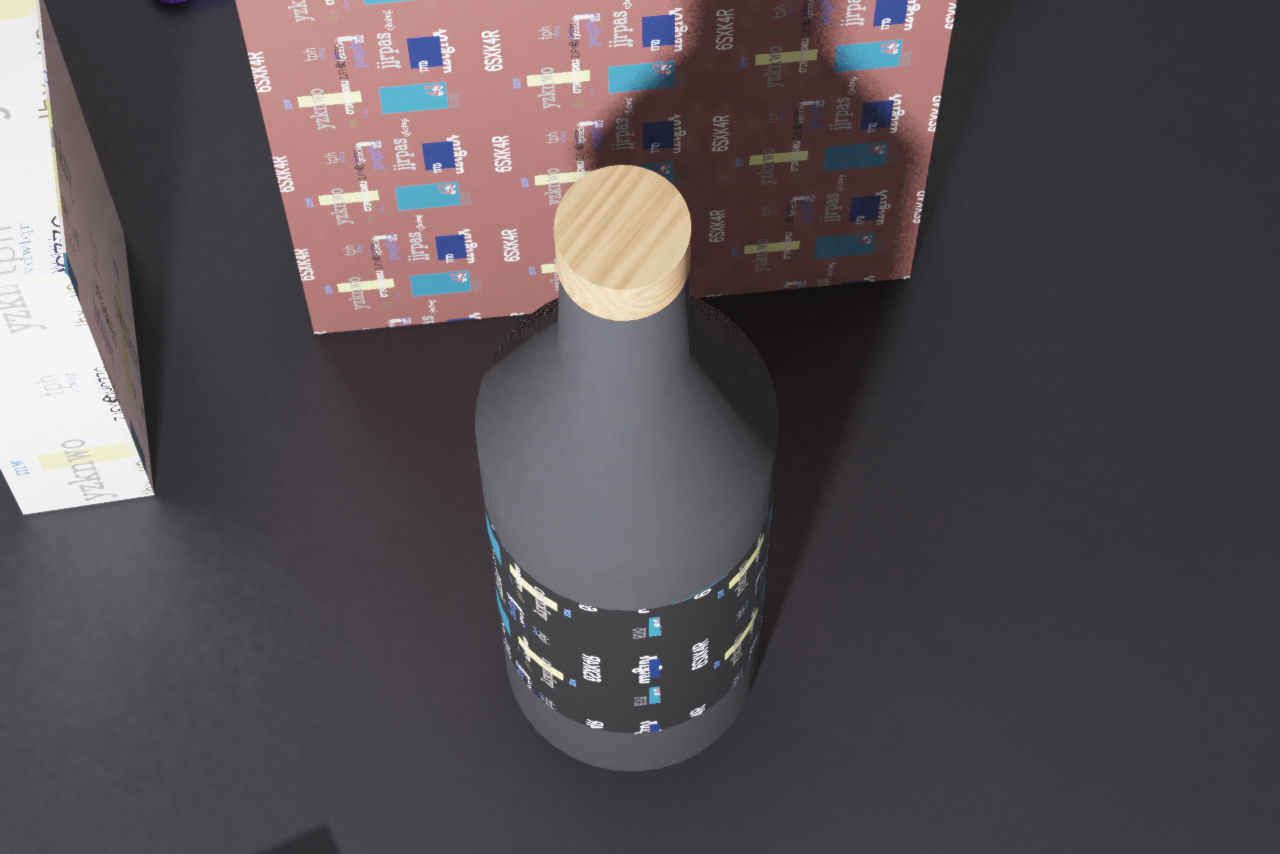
Prompt: What distance is the bottle at column 628, row 488 from the camera at?
Response: around 825 mm

Prompt: In this picture, how far from the camera is the spot at pixel column 804, row 245?
Response: around 1043 mm

Prompt: does the camera sit more than 630 mm from the spot at pixel column 535, row 163
Return a boolean.
Response: true

Prompt: What is the Euclidean distance between the bottle at column 628, row 488 and the spot at pixel column 804, row 245?
Response: around 235 mm

